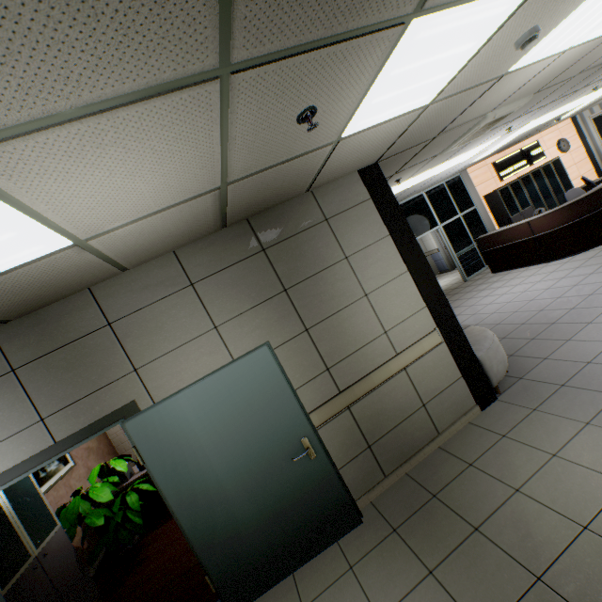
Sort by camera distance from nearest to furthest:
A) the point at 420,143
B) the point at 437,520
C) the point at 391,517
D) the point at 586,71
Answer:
the point at 437,520 < the point at 391,517 < the point at 420,143 < the point at 586,71

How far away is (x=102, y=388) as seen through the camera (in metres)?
2.73

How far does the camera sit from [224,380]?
2.83 m

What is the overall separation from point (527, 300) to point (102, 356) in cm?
724

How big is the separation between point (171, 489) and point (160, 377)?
0.99 metres

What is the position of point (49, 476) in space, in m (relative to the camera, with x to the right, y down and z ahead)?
(-3.98, 2.78, 4.76)

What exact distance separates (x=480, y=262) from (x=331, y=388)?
922 centimetres

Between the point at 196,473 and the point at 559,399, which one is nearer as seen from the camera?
the point at 196,473

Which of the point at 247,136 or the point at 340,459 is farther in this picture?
the point at 340,459

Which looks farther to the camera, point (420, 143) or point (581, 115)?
point (581, 115)

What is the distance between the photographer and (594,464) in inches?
96.3

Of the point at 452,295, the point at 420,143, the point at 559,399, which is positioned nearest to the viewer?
the point at 559,399

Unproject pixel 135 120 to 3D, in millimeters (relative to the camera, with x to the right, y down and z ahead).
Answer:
(-665, -726, 1213)

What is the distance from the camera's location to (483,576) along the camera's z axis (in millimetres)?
2109

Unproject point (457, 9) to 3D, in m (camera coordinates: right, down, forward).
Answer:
(0.83, -1.53, 1.59)

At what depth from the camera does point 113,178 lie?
1.48 metres

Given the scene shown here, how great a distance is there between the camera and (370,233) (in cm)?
355

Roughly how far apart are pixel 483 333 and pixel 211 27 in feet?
14.7

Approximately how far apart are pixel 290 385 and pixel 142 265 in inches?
72.8

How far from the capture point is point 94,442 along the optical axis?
251 inches

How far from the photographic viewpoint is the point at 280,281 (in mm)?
3232

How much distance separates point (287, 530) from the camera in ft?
9.41

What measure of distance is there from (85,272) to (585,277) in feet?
25.9
